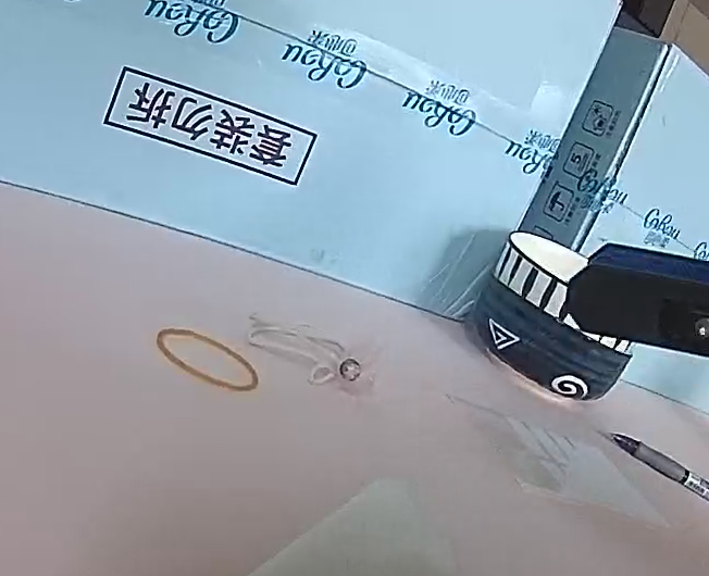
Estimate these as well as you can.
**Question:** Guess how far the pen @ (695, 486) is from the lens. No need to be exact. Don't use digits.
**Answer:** Fifty-one centimetres.

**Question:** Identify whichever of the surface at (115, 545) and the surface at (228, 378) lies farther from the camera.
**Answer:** The surface at (228, 378).

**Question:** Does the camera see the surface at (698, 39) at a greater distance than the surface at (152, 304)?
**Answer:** Yes.

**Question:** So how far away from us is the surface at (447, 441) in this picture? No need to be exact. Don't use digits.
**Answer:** Thirty-seven centimetres.

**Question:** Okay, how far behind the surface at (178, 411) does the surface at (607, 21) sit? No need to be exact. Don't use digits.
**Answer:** Twenty-nine centimetres.

